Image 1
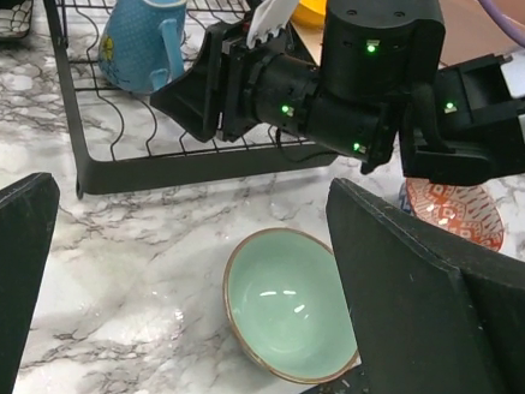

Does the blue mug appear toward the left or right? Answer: left
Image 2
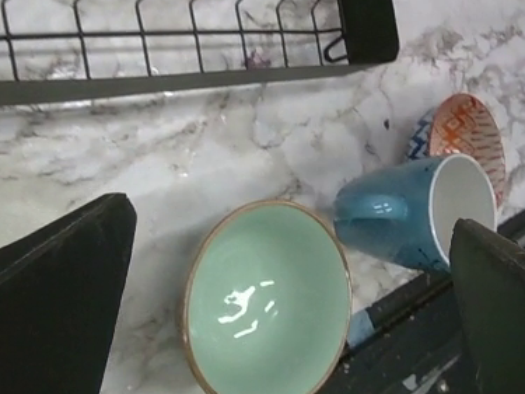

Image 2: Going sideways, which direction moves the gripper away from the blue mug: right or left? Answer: left
